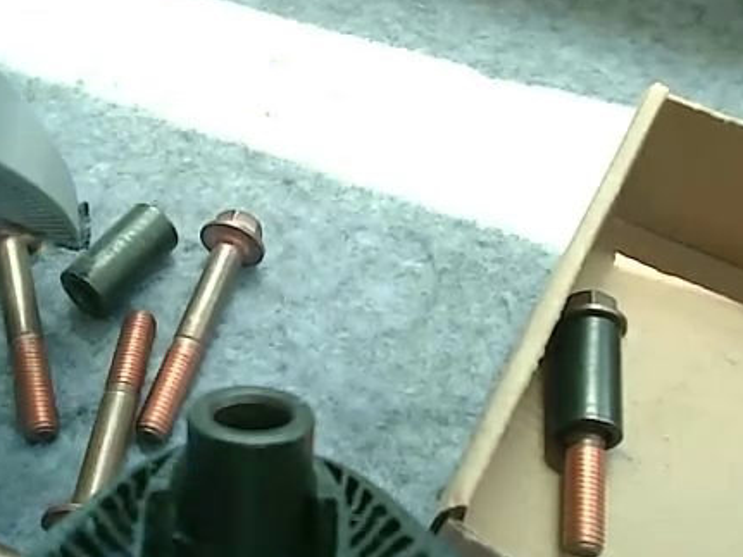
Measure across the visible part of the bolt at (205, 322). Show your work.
Real size ≈ 7.2 cm
Opposite edges: (168, 435), (243, 210)
Apparent size = sqrt((243 - 168)^2 + (435 - 210)^2) = 237 px
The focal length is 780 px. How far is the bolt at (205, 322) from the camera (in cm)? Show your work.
Distance from the camera = focal length * real size / apparent size = 780 * 7.2 / 237 = 23.7 cm
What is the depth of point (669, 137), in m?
0.234
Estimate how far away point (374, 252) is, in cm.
25.1
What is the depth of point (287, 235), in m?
0.253
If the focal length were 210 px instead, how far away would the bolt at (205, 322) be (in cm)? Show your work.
Distance from the camera = focal length * real size / apparent size = 210 * 7.2 / 237 = 6.4 cm
